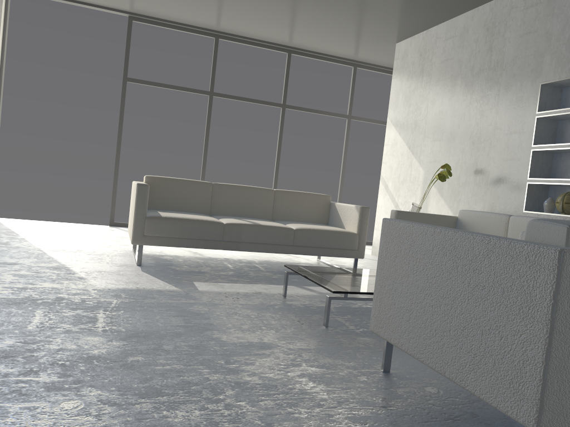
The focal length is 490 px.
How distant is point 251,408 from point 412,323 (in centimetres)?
59

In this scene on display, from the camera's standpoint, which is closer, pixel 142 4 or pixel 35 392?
pixel 35 392

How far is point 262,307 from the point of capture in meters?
2.73

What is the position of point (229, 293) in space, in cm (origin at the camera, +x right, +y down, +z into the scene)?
(-34, 48, 298)

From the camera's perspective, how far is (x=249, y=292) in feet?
10.1

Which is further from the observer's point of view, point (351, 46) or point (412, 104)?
point (351, 46)

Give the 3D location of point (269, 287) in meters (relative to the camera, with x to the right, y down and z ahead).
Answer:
(-0.11, 0.49, 3.30)

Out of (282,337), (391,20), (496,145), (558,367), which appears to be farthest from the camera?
(391,20)

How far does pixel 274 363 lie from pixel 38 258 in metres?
2.30

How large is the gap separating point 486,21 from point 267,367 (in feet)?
12.7

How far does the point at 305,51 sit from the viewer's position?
644cm

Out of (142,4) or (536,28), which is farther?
(142,4)

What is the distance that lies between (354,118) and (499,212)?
3.16 metres

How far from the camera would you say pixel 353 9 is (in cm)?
486

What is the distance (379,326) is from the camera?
1.82 metres

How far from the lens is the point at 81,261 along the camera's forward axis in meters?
3.50

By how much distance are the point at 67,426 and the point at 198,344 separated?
0.76 metres

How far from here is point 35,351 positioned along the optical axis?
1.73m

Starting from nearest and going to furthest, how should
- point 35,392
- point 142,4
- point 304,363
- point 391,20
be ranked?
1. point 35,392
2. point 304,363
3. point 391,20
4. point 142,4

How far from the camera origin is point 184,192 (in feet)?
13.7

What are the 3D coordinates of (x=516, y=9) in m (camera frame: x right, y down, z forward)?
(1.90, -1.67, 4.04)

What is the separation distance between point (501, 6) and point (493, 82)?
639 mm

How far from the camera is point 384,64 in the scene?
6706mm
